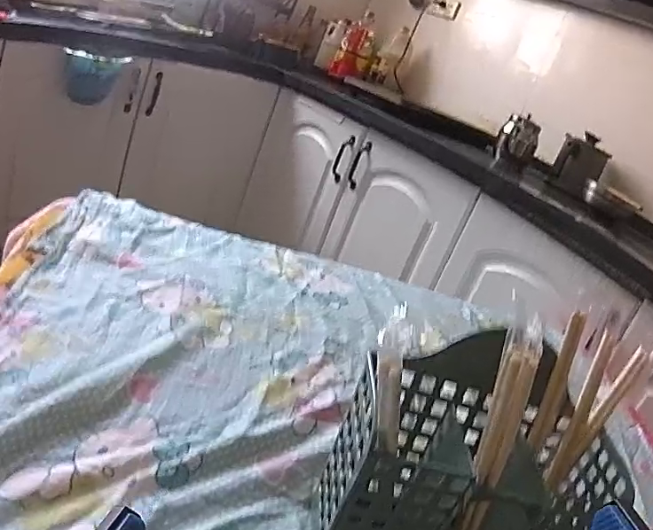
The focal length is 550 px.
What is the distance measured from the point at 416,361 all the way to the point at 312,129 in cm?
125.1

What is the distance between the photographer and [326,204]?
142.4 centimetres

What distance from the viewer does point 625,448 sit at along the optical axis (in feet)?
1.770

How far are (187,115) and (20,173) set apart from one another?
1.612 feet

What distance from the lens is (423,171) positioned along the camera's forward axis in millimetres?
1157

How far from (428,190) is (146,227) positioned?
0.678 m

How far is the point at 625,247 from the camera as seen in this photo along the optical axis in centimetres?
80.2

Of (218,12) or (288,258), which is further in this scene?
(218,12)

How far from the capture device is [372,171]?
1.292 metres

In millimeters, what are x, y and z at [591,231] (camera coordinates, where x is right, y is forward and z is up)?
(426, 819, 68)

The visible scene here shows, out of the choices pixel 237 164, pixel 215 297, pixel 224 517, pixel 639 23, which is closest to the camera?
pixel 224 517

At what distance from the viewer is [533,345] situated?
0.221 metres

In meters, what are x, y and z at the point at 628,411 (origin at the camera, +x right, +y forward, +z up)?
(0.400, 0.627, -0.181)

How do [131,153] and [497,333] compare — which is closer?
[497,333]

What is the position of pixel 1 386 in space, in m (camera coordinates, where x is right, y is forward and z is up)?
(-0.232, 0.333, -0.075)

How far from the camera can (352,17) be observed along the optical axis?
2119mm

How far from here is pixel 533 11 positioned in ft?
5.125

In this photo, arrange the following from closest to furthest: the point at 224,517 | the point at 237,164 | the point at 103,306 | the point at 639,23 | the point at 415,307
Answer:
the point at 224,517
the point at 103,306
the point at 415,307
the point at 639,23
the point at 237,164

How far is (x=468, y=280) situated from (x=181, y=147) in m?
0.930

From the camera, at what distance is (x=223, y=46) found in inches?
66.84

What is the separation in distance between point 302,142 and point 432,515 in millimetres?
1348

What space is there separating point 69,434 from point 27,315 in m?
0.146

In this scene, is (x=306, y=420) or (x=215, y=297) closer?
(x=306, y=420)
